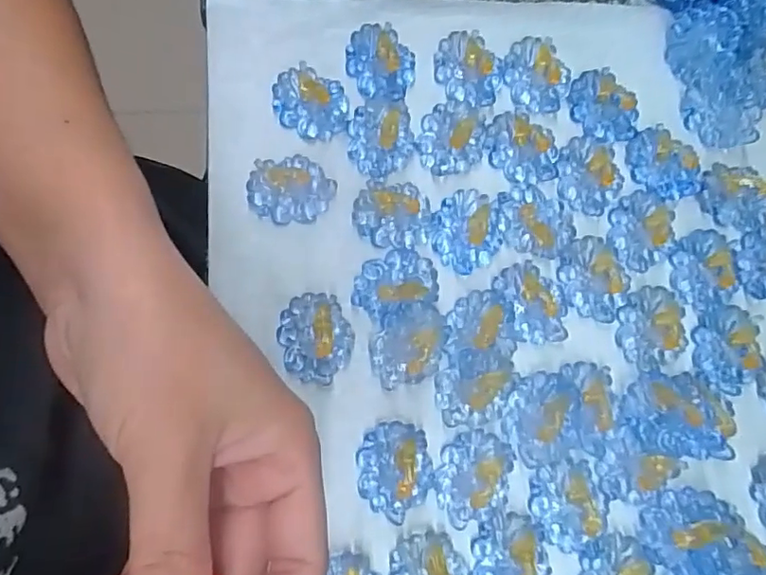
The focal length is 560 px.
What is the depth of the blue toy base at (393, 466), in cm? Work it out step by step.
Endpoints: (393, 421), (394, 524)
Physical size ≈ 4.2 cm
Apparent size = √((394 − 393)² + (524 − 421)²) = 103 px
Distance from the camera = focal length × physical size / apparent size = 560 × 4.2 / 103 = 22.8 cm
